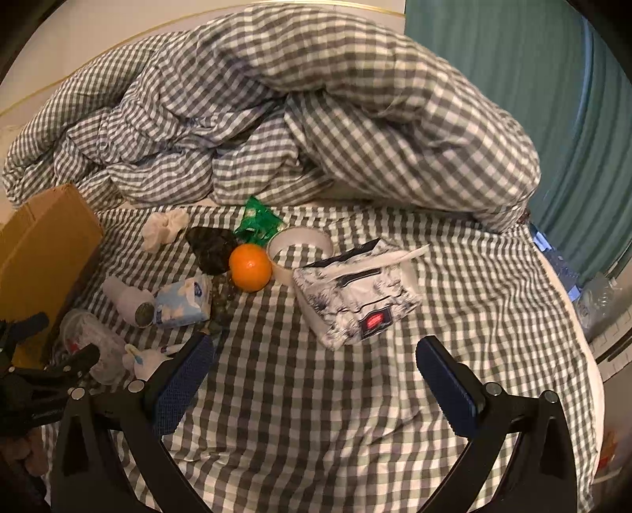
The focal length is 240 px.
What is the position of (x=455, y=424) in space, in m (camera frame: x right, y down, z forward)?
(0.049, 0.057, 0.062)

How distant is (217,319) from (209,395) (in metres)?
0.087

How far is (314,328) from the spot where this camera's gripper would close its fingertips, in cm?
10.8

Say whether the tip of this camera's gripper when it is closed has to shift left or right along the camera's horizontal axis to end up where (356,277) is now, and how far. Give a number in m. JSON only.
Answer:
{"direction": "right", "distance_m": 0.036}

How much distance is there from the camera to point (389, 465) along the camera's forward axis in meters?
0.144

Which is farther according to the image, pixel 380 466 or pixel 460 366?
pixel 380 466

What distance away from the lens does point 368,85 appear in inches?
7.04

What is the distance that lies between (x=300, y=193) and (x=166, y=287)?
0.786ft

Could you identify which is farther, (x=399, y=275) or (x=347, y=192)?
(x=347, y=192)

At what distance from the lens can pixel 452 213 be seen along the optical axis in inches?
13.00

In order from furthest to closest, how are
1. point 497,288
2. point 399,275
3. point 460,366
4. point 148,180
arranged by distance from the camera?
point 148,180 → point 497,288 → point 399,275 → point 460,366

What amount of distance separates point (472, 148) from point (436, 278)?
0.590 ft

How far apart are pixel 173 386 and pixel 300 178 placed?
0.349 metres

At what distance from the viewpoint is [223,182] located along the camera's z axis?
0.375m

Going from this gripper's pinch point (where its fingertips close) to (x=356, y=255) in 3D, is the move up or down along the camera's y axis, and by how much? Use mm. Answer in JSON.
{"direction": "up", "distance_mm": 47}

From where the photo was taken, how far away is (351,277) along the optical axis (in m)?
0.219

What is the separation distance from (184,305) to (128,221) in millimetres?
294

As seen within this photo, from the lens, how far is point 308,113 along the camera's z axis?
26.8cm

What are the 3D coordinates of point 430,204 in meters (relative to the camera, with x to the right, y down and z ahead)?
(0.122, -0.065, 0.236)

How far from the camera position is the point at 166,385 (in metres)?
0.064

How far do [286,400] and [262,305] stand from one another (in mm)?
111

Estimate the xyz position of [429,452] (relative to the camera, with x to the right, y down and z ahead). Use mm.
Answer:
(101, 167, 150)

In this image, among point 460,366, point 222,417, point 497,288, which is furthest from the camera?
point 497,288

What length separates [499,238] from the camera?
31.5 cm

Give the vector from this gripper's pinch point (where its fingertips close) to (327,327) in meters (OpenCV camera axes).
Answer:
(0.009, 0.019, 0.082)

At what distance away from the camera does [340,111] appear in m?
0.239

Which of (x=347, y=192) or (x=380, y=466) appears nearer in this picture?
(x=380, y=466)
